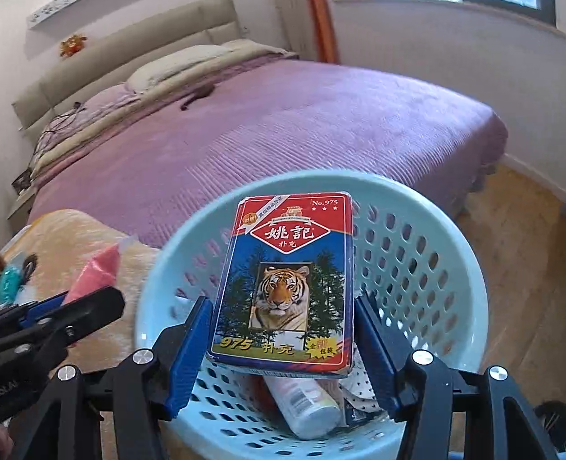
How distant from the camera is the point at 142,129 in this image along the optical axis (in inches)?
45.10

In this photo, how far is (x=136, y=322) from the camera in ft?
0.62

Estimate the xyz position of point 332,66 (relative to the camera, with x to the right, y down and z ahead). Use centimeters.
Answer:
(24.6, -83.2, 121.6)

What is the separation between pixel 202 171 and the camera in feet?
2.24

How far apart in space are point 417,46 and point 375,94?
36.61 inches

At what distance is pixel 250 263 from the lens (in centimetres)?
12.9

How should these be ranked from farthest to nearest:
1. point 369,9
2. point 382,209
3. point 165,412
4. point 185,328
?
point 369,9 > point 382,209 > point 185,328 > point 165,412

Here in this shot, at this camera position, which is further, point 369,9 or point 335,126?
point 369,9

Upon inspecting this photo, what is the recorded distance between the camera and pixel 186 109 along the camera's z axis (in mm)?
1168

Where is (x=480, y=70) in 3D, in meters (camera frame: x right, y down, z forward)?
(1.074, -0.879, 1.035)

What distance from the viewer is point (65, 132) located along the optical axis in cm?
113.2

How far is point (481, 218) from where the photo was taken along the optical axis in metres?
1.00

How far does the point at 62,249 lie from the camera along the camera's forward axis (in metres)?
0.25

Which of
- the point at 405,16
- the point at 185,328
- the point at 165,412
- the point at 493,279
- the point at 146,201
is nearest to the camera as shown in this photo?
the point at 165,412

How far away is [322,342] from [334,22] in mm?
2331

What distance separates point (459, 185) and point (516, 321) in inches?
20.75

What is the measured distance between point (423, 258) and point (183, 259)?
0.22 m

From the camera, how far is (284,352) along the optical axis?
0.331 feet

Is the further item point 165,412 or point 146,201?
point 146,201

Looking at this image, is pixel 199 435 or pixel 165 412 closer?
pixel 165 412

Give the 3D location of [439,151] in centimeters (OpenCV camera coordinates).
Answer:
(38.7, -19.6, 59.1)

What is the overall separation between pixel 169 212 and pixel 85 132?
112.6 centimetres

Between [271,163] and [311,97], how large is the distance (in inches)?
17.16
